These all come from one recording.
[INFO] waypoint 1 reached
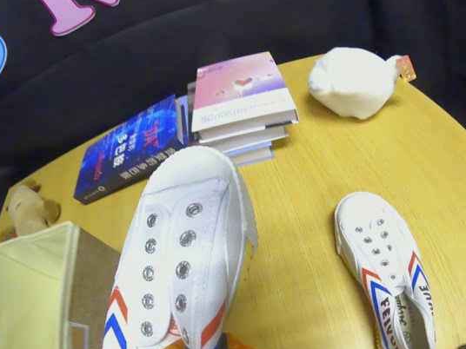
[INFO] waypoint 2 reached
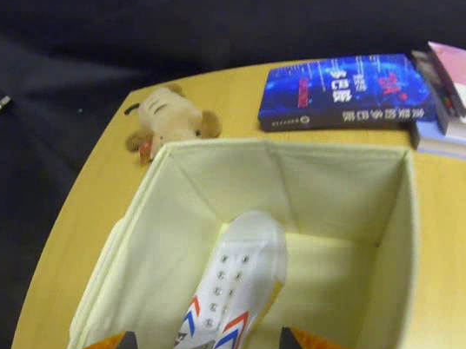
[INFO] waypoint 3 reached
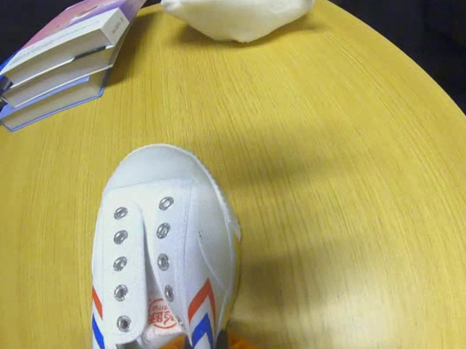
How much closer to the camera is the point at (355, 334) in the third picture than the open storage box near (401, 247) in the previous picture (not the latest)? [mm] 20 millimeters
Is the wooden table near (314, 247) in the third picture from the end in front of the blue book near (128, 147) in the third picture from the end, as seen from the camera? yep
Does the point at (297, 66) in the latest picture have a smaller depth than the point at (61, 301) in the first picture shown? nope
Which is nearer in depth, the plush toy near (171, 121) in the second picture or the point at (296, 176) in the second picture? the point at (296, 176) in the second picture
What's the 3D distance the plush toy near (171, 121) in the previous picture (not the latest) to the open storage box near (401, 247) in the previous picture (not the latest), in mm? 426 millimeters
